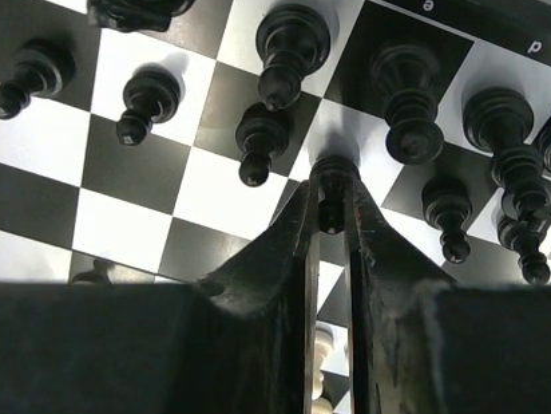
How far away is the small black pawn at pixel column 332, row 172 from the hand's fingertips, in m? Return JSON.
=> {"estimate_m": 0.01}
